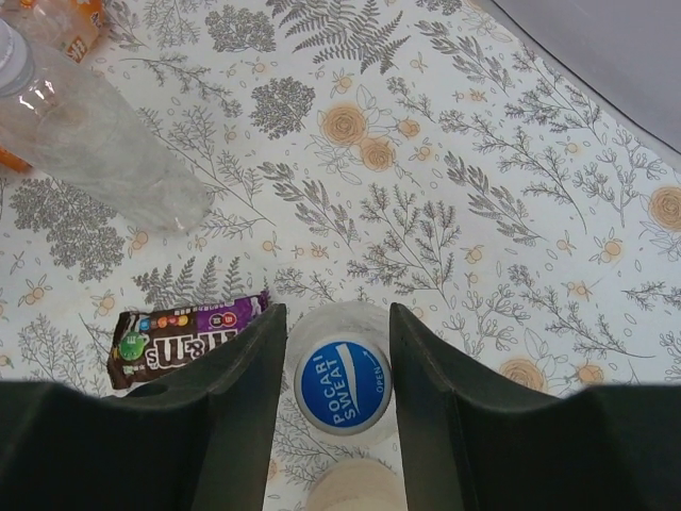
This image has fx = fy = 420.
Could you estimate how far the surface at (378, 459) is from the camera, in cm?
Estimated at 31.5 centimeters.
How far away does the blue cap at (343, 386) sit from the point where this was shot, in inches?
The camera is 4.9 inches from the blue cap at (343, 386).
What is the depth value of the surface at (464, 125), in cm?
37.1 centimeters.
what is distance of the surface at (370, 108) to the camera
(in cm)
About 37.5 centimeters.
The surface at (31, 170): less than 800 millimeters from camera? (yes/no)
yes
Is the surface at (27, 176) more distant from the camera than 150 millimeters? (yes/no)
yes
